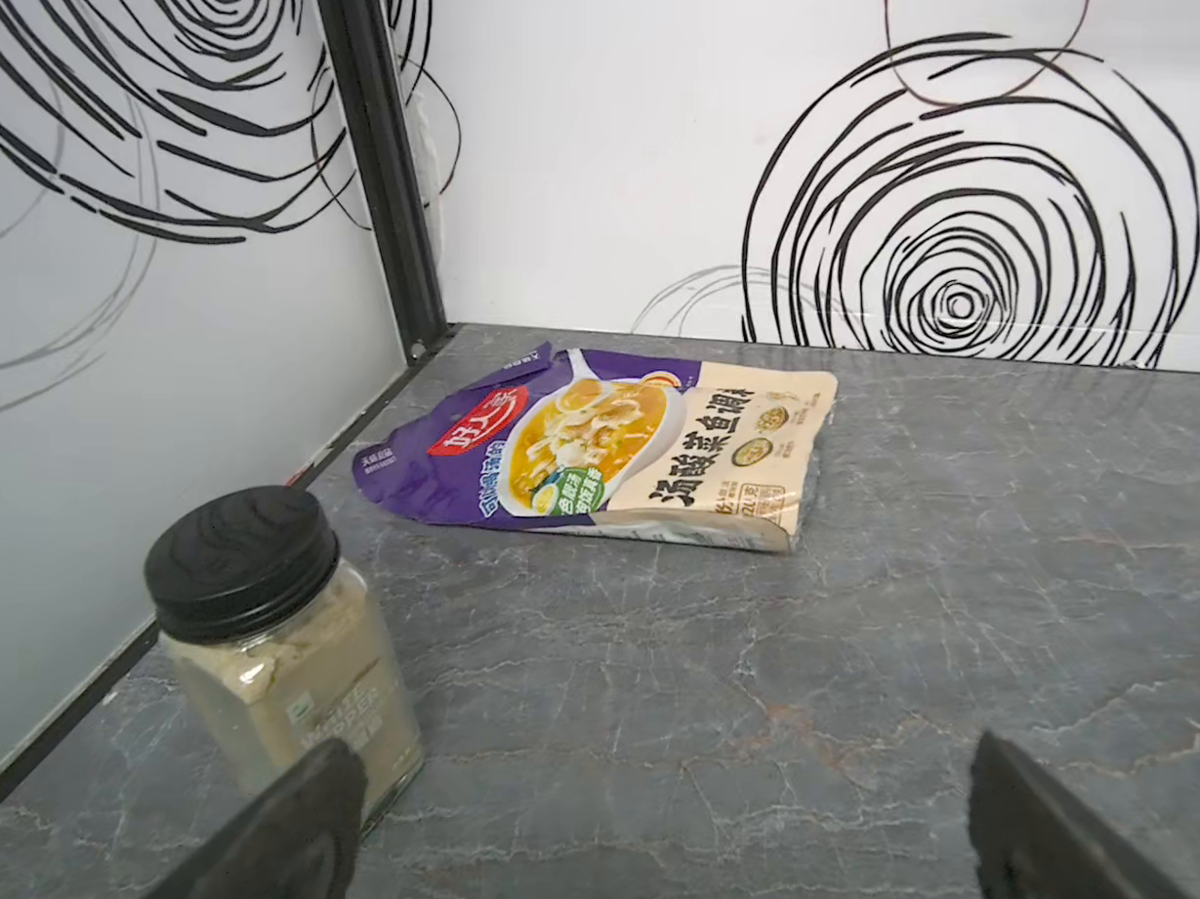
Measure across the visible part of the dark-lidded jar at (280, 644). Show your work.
Actual span ≈ 10.9 cm
Opposite edges: (201, 506), (378, 816)
Apparent span = √((378 − 201)² + (816 − 506)²) = 357 px
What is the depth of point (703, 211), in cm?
50.9
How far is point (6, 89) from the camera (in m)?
0.275
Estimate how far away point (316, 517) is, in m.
0.181
